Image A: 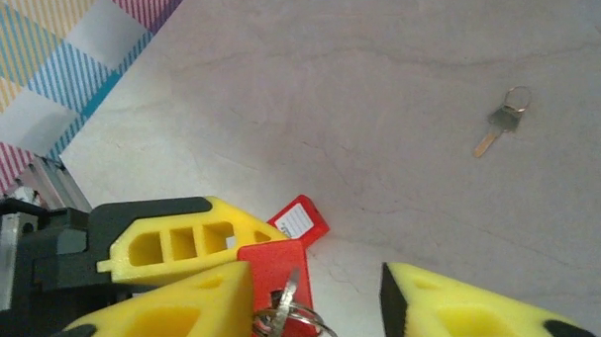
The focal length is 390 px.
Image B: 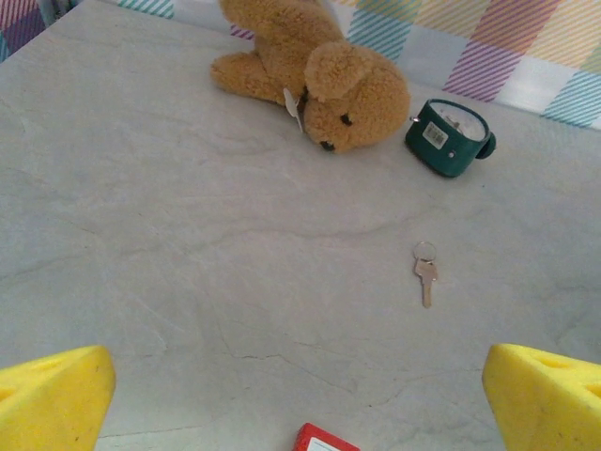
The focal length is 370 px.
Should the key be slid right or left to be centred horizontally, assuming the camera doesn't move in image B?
Left
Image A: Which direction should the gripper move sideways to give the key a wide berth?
Left
